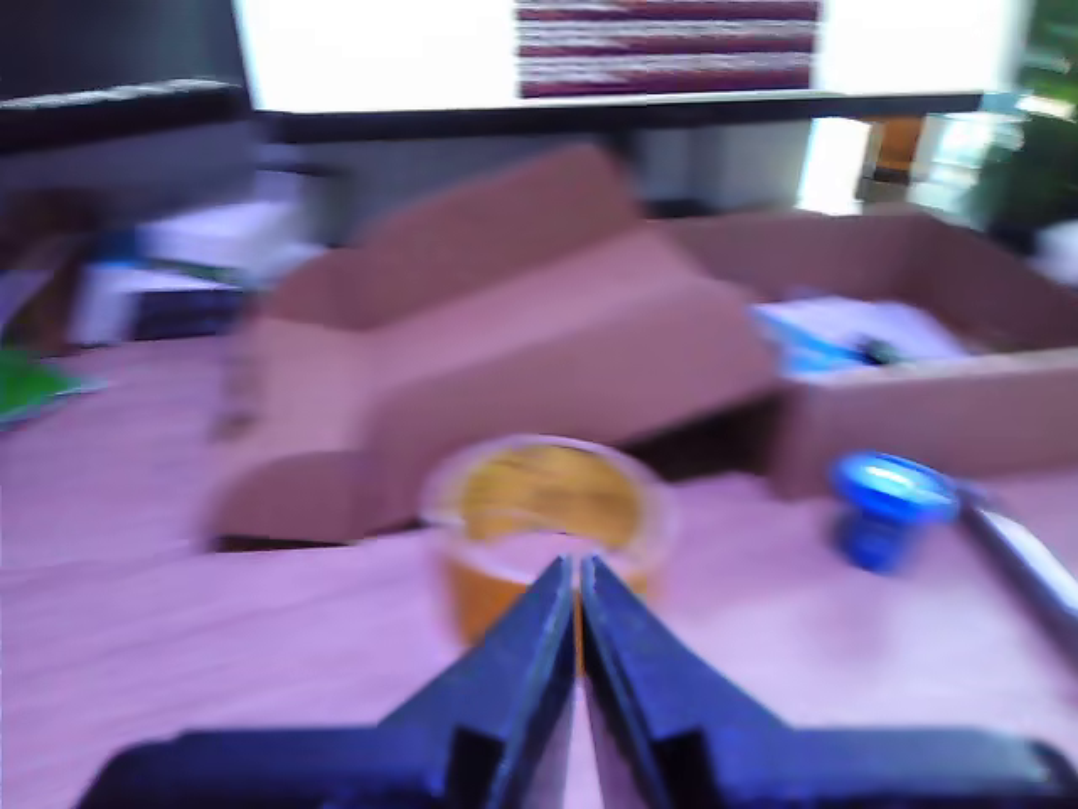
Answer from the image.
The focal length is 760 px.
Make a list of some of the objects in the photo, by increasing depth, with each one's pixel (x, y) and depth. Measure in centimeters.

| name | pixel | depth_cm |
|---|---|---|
| blue round knob | [888, 498] | 30.3 |
| yellow tape roll | [507, 508] | 32.7 |
| open cardboard box | [1011, 405] | 35.8 |
| green object | [29, 386] | 41.5 |
| open cardboard box | [538, 295] | 45.2 |
| computer monitor | [73, 73] | 45.5 |
| white box | [246, 241] | 48.2 |
| computer monitor | [413, 68] | 51.3 |

